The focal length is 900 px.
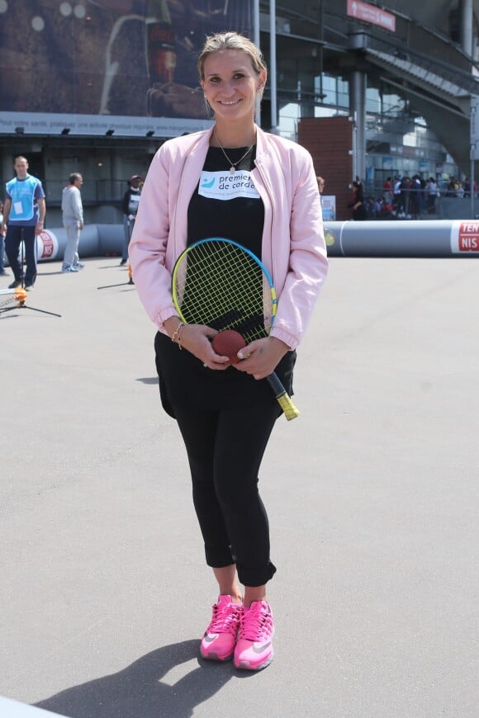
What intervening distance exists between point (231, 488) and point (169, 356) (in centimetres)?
48

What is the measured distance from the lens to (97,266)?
2000 centimetres

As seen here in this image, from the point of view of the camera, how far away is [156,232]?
296 cm

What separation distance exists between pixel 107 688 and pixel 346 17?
44137 millimetres

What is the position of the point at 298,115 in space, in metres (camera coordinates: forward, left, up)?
(44.00, -2.88, 11.87)

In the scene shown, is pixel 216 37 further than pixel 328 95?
No

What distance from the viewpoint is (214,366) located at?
2760 millimetres

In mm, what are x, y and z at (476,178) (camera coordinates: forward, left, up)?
(50406, -13231, 10090)

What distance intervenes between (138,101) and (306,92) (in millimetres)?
14955

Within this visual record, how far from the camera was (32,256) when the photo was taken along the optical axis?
13.9 metres

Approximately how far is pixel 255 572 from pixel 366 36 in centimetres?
4399

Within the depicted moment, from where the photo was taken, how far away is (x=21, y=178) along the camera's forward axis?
13711 millimetres

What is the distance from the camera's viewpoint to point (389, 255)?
2072 cm

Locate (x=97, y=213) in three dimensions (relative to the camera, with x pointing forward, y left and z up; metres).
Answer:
(34.16, 5.40, 5.52)

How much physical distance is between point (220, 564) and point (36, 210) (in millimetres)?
11410

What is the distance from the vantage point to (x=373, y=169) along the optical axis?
1891 inches

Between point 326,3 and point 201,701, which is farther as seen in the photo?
point 326,3

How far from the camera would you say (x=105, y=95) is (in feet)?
101

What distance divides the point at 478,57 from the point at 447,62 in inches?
611

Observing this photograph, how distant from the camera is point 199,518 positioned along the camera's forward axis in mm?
3186

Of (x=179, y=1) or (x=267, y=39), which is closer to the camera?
(x=179, y=1)

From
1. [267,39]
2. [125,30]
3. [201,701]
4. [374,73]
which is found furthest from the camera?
[374,73]

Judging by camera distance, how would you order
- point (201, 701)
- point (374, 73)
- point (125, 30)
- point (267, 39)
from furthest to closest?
point (374, 73)
point (267, 39)
point (125, 30)
point (201, 701)
